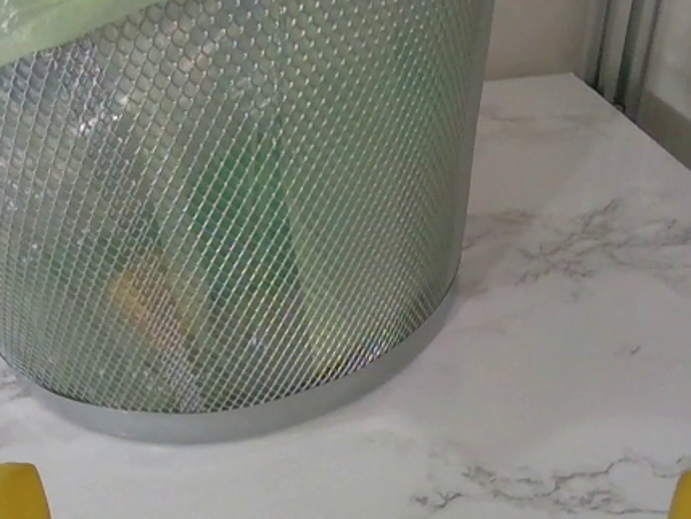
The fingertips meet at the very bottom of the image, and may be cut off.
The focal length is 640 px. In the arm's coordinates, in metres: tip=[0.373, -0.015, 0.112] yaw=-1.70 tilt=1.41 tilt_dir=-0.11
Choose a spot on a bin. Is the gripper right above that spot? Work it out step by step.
Bin: pixel (195, 210)
Spot straight below the gripper: below the image
Error right in the image ≈ -0.045 m
Error up in the image ≈ 0.091 m
Image right, in the arm's axes = (cos(yaw), sin(yaw)) = (cos(-1.70), sin(-1.70)) = (-0.129, -0.992)
Image up, in the arm's axes = (-sin(yaw), cos(yaw)) = (0.992, -0.129)
Move = error right · image right + error up · image up = -0.045 · (-0.129, -0.992) + 0.091 · (0.992, -0.129) = (0.096, 0.033) m
Goal = tip + move = (0.373, -0.015) + (0.096, 0.033) = (0.469, 0.018) m
Distance to move = √(0.096² + 0.033²) = 0.102 m
Lined up (within 0.02 m)? 0.102 ≥ 0.02, so no
